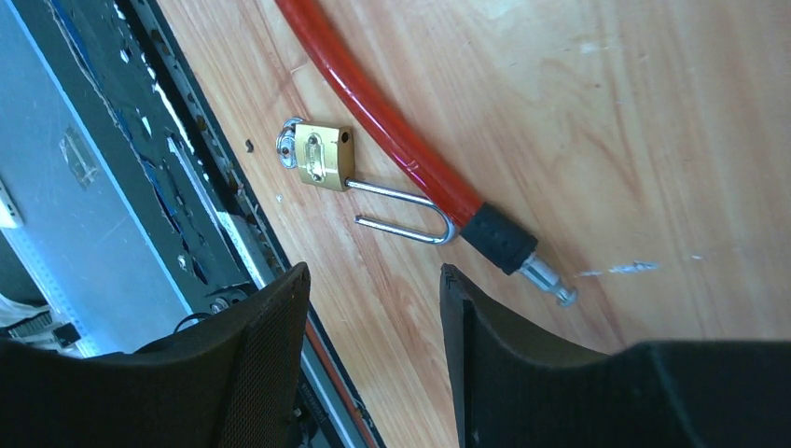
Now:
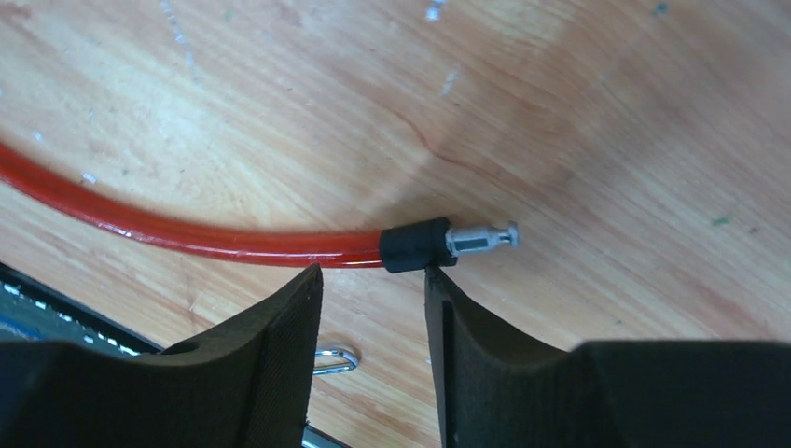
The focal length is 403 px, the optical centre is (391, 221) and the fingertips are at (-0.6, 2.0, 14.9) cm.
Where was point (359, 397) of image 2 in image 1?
[400, 282]
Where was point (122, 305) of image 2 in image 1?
[204, 21]
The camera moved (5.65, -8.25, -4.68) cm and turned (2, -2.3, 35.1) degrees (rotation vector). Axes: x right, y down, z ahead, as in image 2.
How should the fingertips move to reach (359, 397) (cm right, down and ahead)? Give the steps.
In image 1: (400, 282)
Lens distortion: small
With the camera's turn undone = (400, 282) rotated by (-2, 2.3, -35.1) degrees = (453, 275)
Shift in y = 275 − 397 = -122 px
Pixels from centre = 275 − 221 = 54 px
Depth = (focal length × move down − pixels from centre × move ahead) ÷ shift = (403 × (-8.25) − 54 × (-4.68)) ÷ (-122) = (-3324.75 − (-252.72)) ÷ (-122) = -3072.03 ÷ (-122) = 25.2 cm
Right of the camera = (x − centre x) × depth ÷ focal length = (359 − 391) × 25.2 ÷ 403 = -2.0 cm
Down from the camera = (y − centre y) × depth ÷ focal length = (397 − 221) × 25.2 ÷ 403 = 11.0 cm
Offset = (right, down, depth) − fingertips = (-2.0, 11.0, 25.2) − (-0.6, 2.0, 14.9) = (-1.4, 9.0, 10.3) cm
Between the fingers? no
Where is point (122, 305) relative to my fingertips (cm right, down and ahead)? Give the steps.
In image 1: (204, 21)
Lens distortion: small
With the camera's turn undone = (204, 21) rotated by (-2, 2.3, -35.1) degrees = (151, 175)
Shift in y = 175 − 305 = -130 px
Pixels from centre = 175 − 221 = -46 px
Depth = (focal length × move down − pixels from centre × move ahead) ÷ shift = (403 × (-8.25) − (-46) × (-4.68)) ÷ (-130) = (-3324.75 − 215.28) ÷ (-130) = -3540.03 ÷ (-130) = 27.2 cm
Right of the camera ≈ -18.4 cm
Down from the camera ≈ 5.7 cm
Offset = (right, down, depth) − fingertips = (-18.4, 5.7, 27.2) − (-0.6, 2.0, 14.9) = (-17.8, 3.7, 12.3) cm
Between the fingers? no
